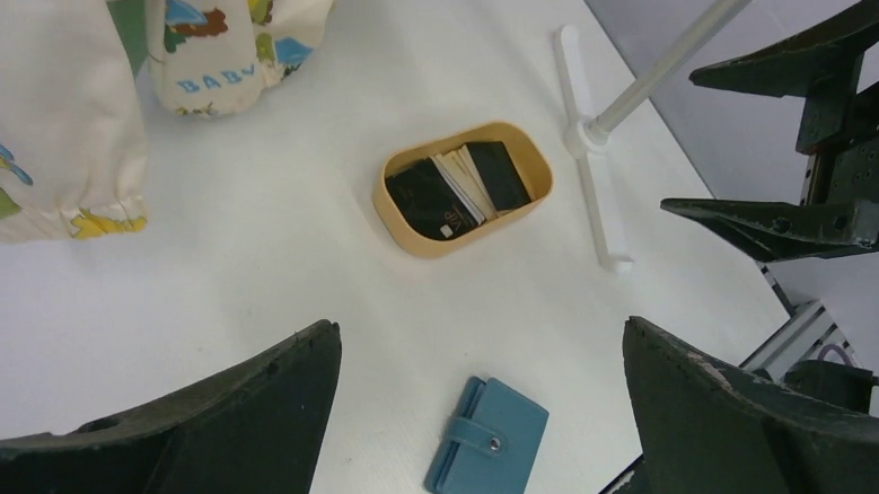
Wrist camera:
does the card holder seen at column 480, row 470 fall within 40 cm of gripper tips yes
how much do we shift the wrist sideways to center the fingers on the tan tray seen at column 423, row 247 left by 5.3 cm
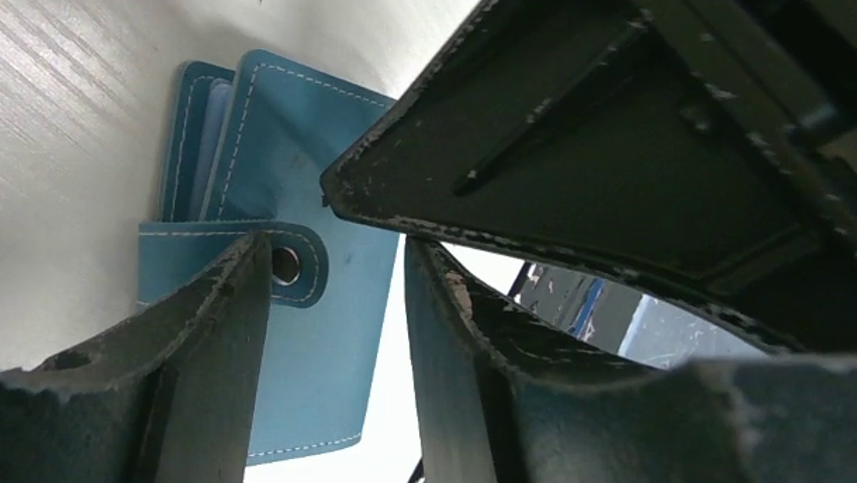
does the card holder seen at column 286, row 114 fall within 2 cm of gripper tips no
